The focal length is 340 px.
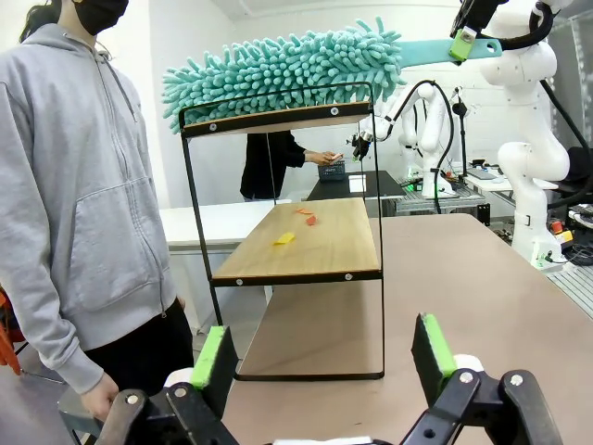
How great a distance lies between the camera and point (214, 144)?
273.5 cm

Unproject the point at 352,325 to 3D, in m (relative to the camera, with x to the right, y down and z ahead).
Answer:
(0.093, 0.164, 0.541)

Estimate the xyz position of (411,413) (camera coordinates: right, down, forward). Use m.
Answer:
(0.135, 0.219, 0.337)

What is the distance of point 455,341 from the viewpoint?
0.455 m

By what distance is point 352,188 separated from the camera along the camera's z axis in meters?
2.135

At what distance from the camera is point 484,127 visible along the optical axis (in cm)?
336.1

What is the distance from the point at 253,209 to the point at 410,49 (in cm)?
125.7

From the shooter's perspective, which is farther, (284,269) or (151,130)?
(151,130)

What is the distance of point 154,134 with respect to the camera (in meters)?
1.835

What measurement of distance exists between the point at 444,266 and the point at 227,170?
102.18 inches

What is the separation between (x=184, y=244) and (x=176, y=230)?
0.599 feet

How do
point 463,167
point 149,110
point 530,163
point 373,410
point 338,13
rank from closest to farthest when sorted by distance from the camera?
point 373,410, point 530,163, point 149,110, point 463,167, point 338,13

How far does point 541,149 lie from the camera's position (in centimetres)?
77.1

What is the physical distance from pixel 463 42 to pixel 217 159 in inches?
104.58

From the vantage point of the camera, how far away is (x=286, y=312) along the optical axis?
611 mm

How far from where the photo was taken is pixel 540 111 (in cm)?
73.1

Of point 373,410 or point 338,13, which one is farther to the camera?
point 338,13

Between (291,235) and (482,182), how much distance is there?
2.003 m

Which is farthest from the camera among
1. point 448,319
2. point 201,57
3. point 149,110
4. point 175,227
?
point 201,57

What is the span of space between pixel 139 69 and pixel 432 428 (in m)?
2.187

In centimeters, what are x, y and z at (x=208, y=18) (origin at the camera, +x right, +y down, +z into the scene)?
(-81.7, -194.6, 262.2)

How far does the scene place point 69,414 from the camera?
2.484 feet

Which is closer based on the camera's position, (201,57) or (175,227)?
(175,227)
